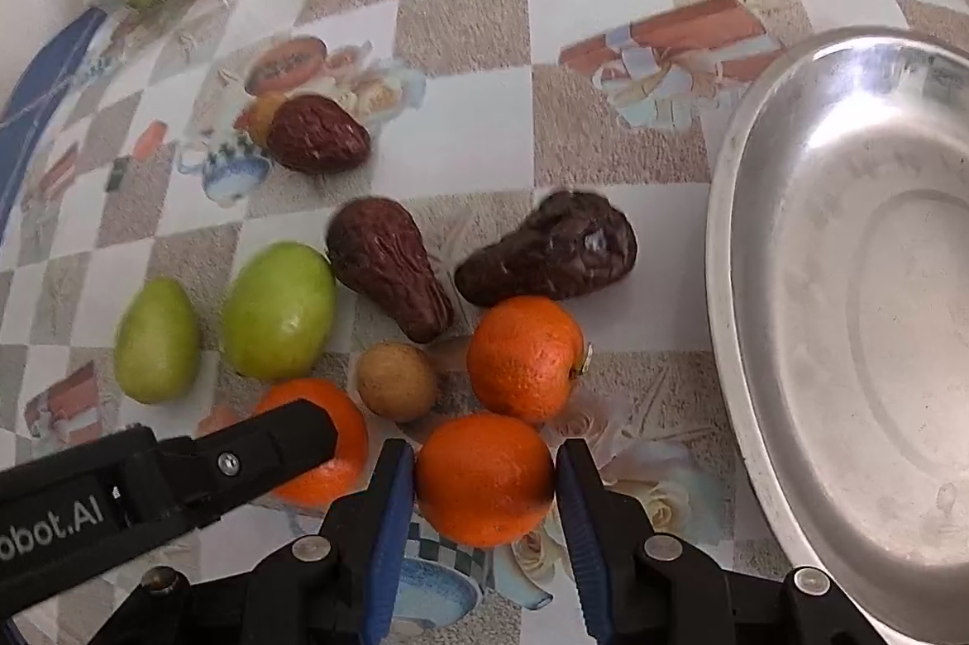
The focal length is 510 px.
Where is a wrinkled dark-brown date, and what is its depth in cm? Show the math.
Location: (575, 246)
Endpoints: (502, 300), (619, 210)
Span in the image = sqrt((619 - 502)^2 + (300 - 210)^2) = 148 px
True span ≈ 4.2 cm
Depth = focal length * true span / span in the image = 510 * 4.2 / 148 = 14.5 cm
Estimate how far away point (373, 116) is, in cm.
20.3
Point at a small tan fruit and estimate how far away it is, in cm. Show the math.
Location: (397, 381)
Endpoints: (355, 382), (436, 382)
Span in the image = 436 - 355 = 81 px
True span ≈ 2.5 cm
Depth = focal length * true span / span in the image = 510 * 2.5 / 81 = 15.7 cm
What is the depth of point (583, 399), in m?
0.153
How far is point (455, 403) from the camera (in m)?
0.161
